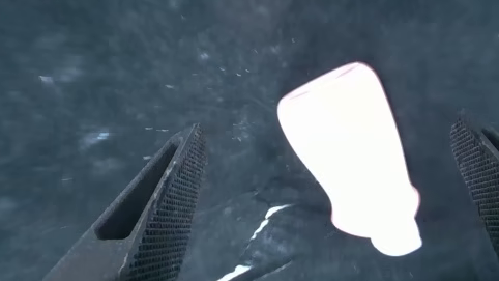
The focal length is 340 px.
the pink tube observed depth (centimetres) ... 17.2
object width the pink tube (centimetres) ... 4.8
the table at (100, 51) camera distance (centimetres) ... 16.2
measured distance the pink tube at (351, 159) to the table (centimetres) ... 13.5
